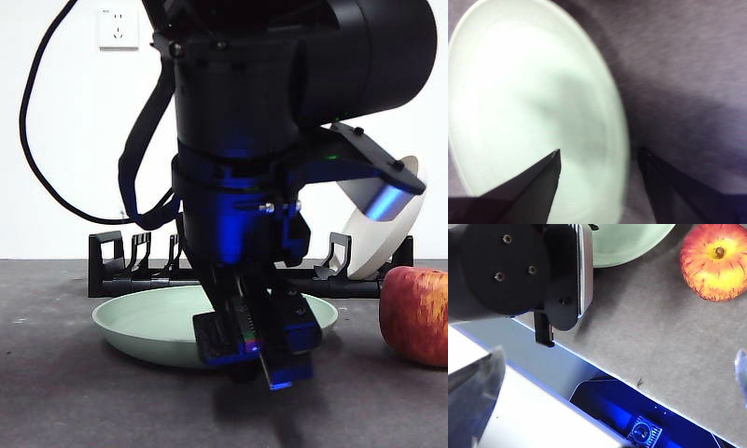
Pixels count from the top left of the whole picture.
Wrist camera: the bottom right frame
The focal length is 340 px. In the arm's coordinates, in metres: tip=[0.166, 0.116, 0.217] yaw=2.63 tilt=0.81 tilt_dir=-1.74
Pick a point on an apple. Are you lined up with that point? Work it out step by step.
Apple: pixel (718, 260)
Spot straight below the gripper: (695, 401)
Gap right in the image ≈ 0.036 m
Gap up in the image ≈ 0.109 m
Image right, in the arm's axes = (cos(yaw), sin(yaw)) = (cos(2.63), sin(2.63)) = (-0.872, 0.490)
Image up, in the arm's axes = (-sin(yaw), cos(yaw)) = (-0.490, -0.872)
Move = gap right * image right + gap up * image up = 0.036 * (-0.872, 0.490) + 0.109 * (-0.490, -0.872) = (-0.085, -0.077) m
New position = tip + move = (0.166, 0.116) + (-0.085, -0.077) = (0.081, 0.039) m
Length of the move = sqrt((-0.085)^2 + (-0.077)^2) = 0.115 m
Lined up (within 0.02 m)? 0.115 >= 0.02, so no
